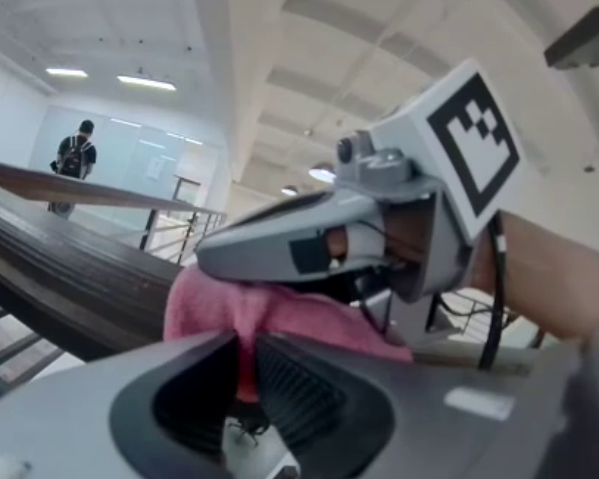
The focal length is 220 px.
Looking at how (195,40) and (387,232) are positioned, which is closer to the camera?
(387,232)

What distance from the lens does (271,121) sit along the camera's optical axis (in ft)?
15.317

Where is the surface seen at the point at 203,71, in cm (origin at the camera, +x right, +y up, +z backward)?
(-162.1, 316.4, -322.2)

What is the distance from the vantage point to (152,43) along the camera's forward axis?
8.136 ft

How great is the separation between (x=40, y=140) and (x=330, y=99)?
21.537 feet

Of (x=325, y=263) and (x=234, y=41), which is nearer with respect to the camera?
(x=325, y=263)

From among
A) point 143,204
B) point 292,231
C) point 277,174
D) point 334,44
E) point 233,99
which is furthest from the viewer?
point 277,174

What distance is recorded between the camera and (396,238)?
122 millimetres

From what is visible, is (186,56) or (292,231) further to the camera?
(186,56)

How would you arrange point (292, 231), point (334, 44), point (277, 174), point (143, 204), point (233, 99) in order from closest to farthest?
point (292, 231) < point (143, 204) < point (233, 99) < point (334, 44) < point (277, 174)

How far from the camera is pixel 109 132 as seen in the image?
3350 mm

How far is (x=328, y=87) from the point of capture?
3357mm

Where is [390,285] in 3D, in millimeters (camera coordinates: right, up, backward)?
(58, -29, -144)

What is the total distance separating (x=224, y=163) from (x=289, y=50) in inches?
99.01

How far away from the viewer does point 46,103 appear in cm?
258.4

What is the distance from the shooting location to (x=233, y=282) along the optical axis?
12.0cm

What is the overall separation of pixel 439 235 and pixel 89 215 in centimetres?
528.8

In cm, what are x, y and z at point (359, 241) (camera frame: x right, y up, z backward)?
(3.2, -0.1, -12.0)

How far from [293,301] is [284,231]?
0.042m

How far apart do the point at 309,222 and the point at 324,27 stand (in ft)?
10.986

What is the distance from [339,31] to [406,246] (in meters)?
3.343

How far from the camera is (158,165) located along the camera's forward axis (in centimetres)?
378.2

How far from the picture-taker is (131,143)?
139.78 inches
